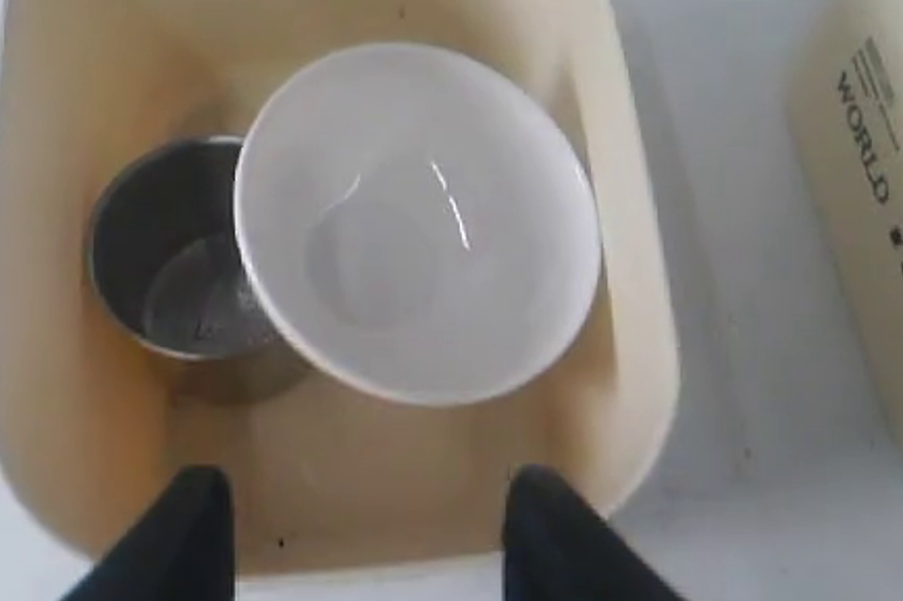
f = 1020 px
Query: Looking at the picture, what's the actual width of the bowl in inches? Just the number.
Result: 4.3
Query: In terms of distance to the camera, which is greater: the steel mug or the bowl?
Result: steel mug
Query: How much distance lies between the bowl @ column 417, row 221 and the steel mug @ column 177, row 260, point to point in inches? Just the number.
Result: 5.1
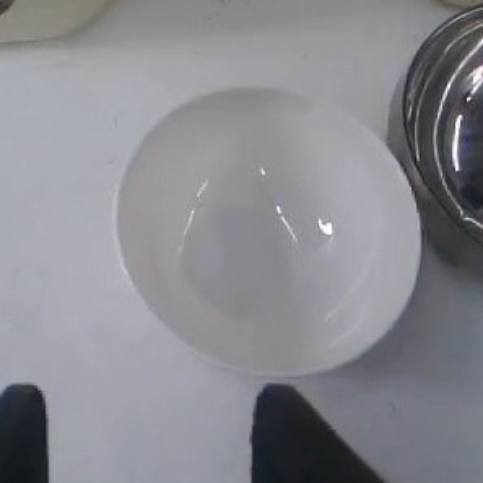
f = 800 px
Query: Looking at the picture, what's the actual width of the small white bowl in inches? Just the number.
Result: 4.4
